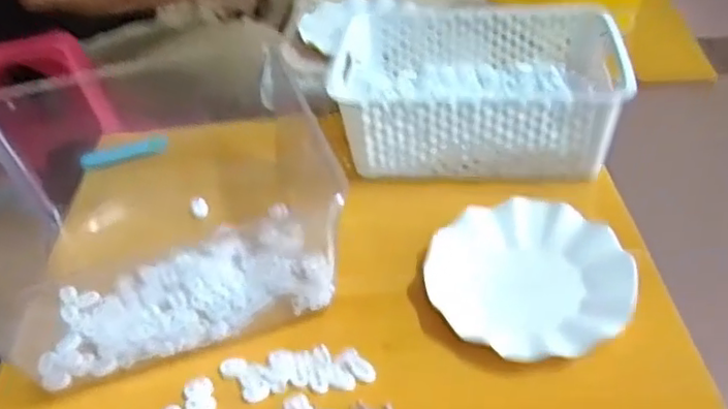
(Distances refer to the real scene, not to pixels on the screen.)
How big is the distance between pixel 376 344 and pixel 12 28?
935 mm

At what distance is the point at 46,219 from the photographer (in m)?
0.708

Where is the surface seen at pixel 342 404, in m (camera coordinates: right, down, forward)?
(-0.017, 0.161, 0.522)

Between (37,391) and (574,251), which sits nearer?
(37,391)

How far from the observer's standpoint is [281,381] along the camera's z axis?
1.773ft

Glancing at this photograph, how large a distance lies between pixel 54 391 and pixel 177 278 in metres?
0.145

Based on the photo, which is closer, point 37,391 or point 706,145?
point 37,391

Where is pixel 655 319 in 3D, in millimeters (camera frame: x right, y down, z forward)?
(248, 98, 540)

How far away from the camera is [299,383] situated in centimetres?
54.1

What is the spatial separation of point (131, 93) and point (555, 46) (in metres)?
0.638

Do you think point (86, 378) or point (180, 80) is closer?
point (86, 378)

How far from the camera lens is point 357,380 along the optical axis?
1.766 ft

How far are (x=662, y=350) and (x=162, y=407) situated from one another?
409mm

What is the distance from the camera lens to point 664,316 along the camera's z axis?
1.780 feet

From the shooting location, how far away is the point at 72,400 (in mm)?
541

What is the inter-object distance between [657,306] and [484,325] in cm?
15.1

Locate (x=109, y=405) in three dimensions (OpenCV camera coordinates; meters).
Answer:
(-0.205, 0.163, 0.538)

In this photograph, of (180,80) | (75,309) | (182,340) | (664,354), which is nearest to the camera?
(664,354)

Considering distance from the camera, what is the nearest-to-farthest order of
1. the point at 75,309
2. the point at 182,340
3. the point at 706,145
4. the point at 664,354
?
the point at 664,354 < the point at 182,340 < the point at 75,309 < the point at 706,145

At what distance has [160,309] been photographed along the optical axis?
617mm

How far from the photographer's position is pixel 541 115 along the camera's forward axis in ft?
2.120

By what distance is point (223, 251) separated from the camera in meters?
0.653

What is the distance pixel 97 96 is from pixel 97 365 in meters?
0.633
